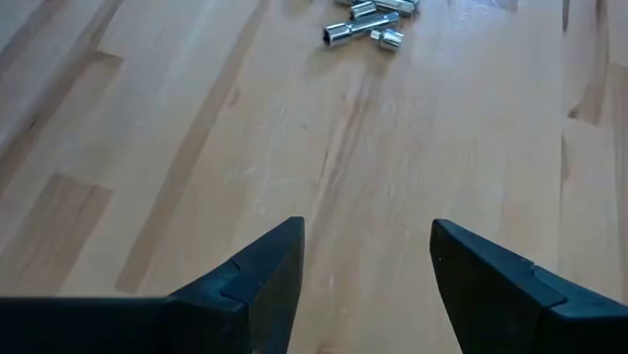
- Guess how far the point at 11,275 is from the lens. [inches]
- 8.6 in
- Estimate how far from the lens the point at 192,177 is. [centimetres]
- 24.8 cm
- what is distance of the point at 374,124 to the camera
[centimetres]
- 27.0 cm
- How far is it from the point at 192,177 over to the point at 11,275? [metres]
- 0.120 m
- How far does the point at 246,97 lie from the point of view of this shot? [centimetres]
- 27.4 cm
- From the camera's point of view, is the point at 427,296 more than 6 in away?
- Yes
